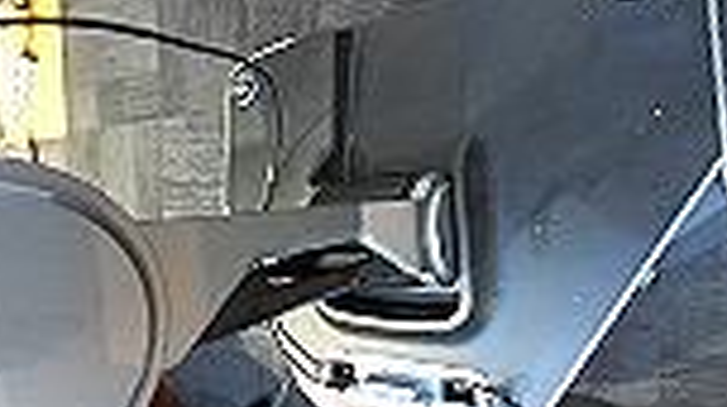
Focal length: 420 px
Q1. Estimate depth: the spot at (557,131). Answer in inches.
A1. 17.6in

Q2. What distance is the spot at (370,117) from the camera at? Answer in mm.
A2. 607mm

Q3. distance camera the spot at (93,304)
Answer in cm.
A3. 17.1cm

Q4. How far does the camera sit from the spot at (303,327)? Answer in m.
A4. 0.603m

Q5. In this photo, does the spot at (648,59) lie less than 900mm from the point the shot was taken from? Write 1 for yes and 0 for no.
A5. 1

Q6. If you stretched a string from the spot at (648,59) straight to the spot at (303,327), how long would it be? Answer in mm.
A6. 518mm

